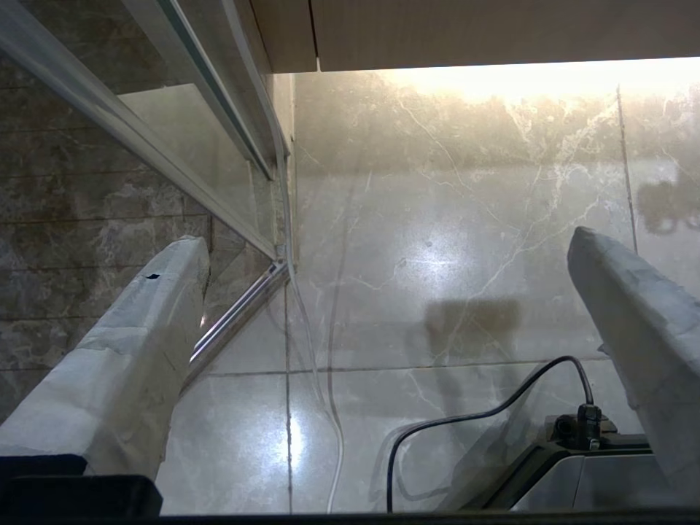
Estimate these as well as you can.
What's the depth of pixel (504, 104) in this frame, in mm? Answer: The depth is 887 millimetres.
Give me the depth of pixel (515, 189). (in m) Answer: 0.863 metres from the camera.
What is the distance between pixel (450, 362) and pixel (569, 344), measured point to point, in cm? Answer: I'd say 21.0 centimetres.
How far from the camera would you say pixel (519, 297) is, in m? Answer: Its depth is about 0.834 metres.
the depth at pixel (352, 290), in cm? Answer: 84.0 centimetres.
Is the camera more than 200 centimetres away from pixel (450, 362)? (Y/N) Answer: N
